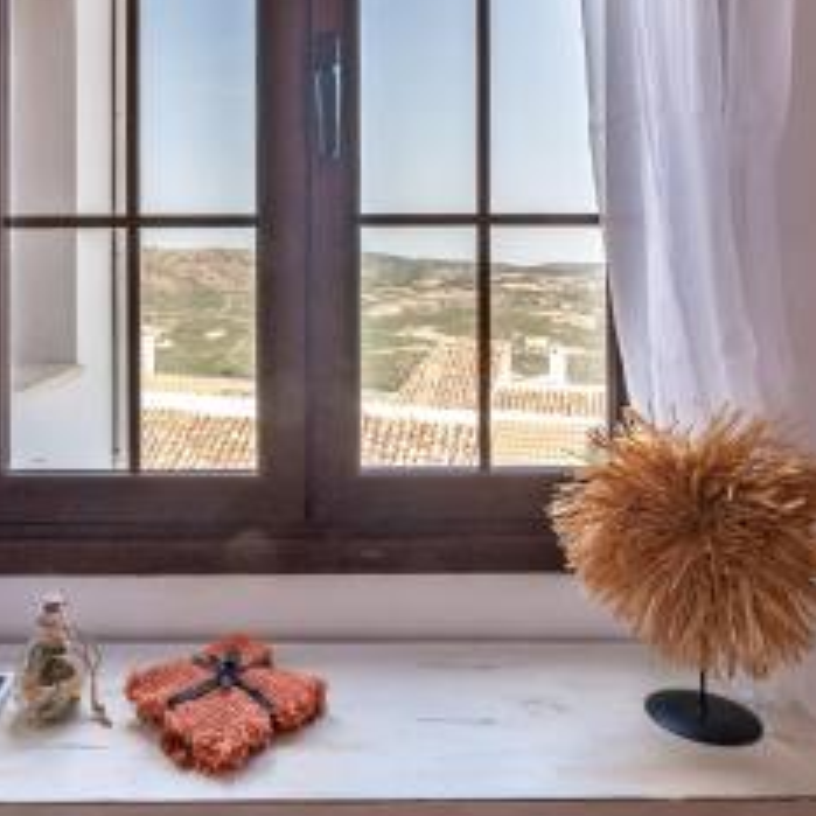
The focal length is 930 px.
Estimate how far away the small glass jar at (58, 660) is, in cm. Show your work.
Endpoints: (46, 595), (68, 721)
True size ≈ 15.8 cm
Size in the image = √((68 - 46)² + (721 - 595)²) = 128 px
Distance from the camera = focal length × true size / size in the image = 930 × 15.8 / 128 = 114.8 cm
